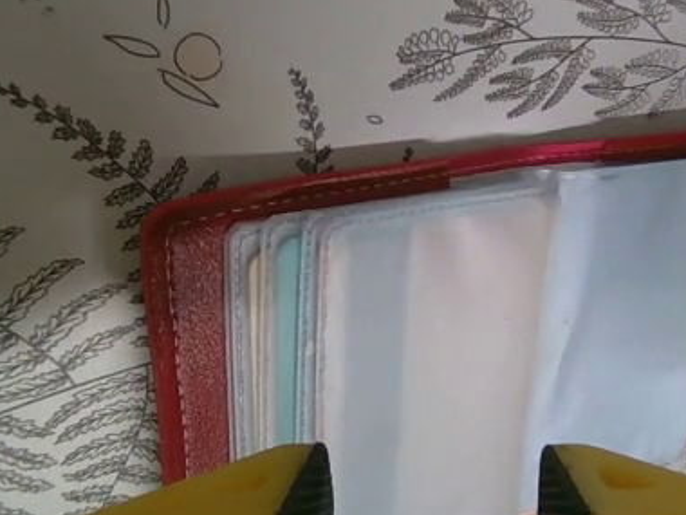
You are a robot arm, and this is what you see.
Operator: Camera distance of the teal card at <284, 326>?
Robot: 12.3 centimeters
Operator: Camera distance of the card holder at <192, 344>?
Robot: 11.9 centimeters
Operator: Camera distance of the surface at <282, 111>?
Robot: 11.9 centimeters
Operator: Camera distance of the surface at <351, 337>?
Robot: 13.0 centimeters
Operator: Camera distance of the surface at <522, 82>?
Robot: 14.0 centimeters
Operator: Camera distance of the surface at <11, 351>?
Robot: 11.4 centimeters
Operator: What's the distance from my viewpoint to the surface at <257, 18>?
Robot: 11.1 centimeters
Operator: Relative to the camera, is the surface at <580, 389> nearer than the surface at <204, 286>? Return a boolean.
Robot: false
